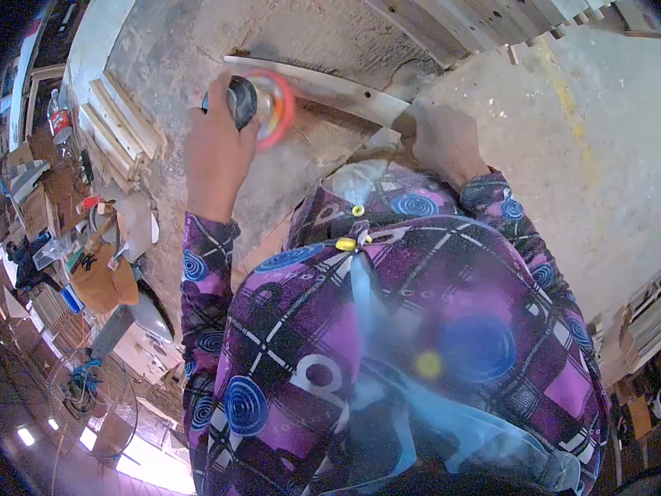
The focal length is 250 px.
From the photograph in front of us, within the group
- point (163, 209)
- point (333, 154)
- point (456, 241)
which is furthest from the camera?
point (163, 209)

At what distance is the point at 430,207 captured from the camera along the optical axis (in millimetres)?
252

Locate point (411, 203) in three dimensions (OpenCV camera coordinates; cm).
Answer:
(8.4, -4.7, 25.2)

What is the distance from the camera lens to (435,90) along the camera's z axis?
91.9cm

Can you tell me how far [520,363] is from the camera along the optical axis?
0.101m

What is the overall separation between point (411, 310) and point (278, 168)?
0.314 m

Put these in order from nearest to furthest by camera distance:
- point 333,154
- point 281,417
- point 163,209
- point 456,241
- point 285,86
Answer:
point 281,417 < point 456,241 < point 285,86 < point 333,154 < point 163,209

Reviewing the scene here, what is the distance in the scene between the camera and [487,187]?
0.234 meters

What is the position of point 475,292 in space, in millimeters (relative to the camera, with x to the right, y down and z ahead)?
(82, 25, 126)

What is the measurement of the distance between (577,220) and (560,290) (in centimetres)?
142.2

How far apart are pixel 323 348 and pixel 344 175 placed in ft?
0.691

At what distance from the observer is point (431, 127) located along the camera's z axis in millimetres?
249

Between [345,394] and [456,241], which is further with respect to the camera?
[456,241]

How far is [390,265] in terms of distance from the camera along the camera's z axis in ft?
0.474

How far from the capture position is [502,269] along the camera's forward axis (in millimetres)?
129

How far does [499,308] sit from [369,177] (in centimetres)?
20.3

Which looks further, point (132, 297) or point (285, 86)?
point (132, 297)

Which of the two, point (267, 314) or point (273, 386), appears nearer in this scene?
point (273, 386)

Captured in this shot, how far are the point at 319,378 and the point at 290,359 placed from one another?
0.067ft

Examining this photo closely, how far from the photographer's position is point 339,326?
0.450ft

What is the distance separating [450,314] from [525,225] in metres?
0.207

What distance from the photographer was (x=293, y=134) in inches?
13.30

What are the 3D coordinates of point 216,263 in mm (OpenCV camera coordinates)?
(-122, 16, 250)
